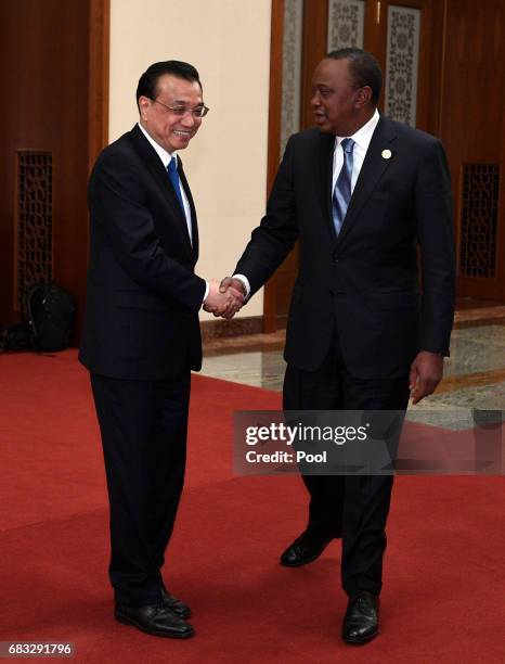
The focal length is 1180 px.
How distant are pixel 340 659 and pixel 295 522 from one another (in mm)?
1211

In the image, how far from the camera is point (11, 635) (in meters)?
3.17

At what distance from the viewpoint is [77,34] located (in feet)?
25.2

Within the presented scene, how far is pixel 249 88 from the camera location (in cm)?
842

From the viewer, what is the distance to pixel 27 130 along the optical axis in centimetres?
812

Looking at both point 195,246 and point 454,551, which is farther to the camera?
point 454,551

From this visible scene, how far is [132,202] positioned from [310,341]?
2.22 ft

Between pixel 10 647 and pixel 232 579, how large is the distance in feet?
2.68

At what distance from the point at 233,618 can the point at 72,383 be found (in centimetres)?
368

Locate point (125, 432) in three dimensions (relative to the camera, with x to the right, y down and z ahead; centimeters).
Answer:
(-35, 27, 321)

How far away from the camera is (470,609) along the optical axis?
3.46 metres

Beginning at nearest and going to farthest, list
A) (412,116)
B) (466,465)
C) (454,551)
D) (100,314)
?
(100,314), (454,551), (466,465), (412,116)

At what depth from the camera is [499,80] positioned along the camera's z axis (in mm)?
10766

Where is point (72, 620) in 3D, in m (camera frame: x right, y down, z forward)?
(-0.50, 0.80, 3.29)

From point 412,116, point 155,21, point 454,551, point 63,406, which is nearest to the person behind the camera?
point 454,551

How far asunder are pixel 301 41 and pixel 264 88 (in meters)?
0.88

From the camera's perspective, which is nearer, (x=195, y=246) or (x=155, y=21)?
(x=195, y=246)

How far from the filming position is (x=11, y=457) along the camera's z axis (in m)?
5.15

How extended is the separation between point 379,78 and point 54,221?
16.6ft

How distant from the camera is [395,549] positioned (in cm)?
399

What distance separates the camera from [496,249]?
10859 millimetres

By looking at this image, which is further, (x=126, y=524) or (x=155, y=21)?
(x=155, y=21)

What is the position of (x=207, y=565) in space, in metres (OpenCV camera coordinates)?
(-0.14, 0.75, 3.79)
